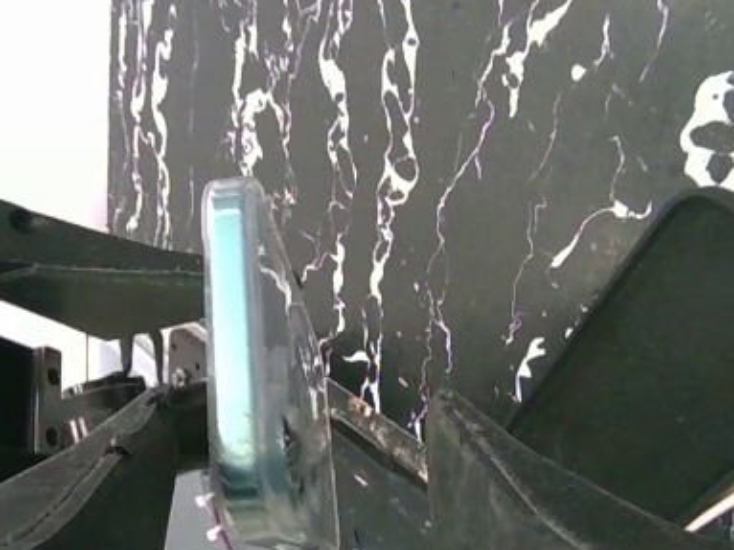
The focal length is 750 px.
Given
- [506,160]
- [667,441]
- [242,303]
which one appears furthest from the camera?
[506,160]

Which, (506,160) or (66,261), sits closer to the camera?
(66,261)

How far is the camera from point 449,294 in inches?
14.79

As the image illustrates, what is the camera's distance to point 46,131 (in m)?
0.69

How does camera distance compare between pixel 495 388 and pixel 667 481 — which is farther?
pixel 495 388

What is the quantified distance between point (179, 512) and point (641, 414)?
0.48 metres

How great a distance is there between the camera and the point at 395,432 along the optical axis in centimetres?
42.2

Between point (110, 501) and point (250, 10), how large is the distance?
43.8cm

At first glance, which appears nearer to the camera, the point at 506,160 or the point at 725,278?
the point at 725,278

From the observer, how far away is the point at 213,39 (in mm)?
519

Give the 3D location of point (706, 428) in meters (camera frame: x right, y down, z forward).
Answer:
(0.118, 0.054, 0.268)

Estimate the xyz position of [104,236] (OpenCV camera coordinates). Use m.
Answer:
(-0.073, -0.011, 0.203)

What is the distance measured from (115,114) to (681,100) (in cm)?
51.3

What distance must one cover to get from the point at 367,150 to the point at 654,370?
196mm

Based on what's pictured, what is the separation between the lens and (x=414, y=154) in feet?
1.26

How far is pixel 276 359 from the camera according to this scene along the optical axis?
5.75 inches

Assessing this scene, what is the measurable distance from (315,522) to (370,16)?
0.999ft

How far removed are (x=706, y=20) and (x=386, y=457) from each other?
0.890 feet

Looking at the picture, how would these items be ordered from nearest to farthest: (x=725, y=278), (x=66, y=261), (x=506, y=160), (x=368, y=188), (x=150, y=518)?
(x=150, y=518) → (x=66, y=261) → (x=725, y=278) → (x=506, y=160) → (x=368, y=188)

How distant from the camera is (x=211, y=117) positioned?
0.53 m

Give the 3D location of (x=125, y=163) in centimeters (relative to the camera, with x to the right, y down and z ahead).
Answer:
(-21.5, -9.9, 65.6)

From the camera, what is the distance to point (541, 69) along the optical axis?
32.3cm

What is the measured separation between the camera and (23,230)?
0.19m
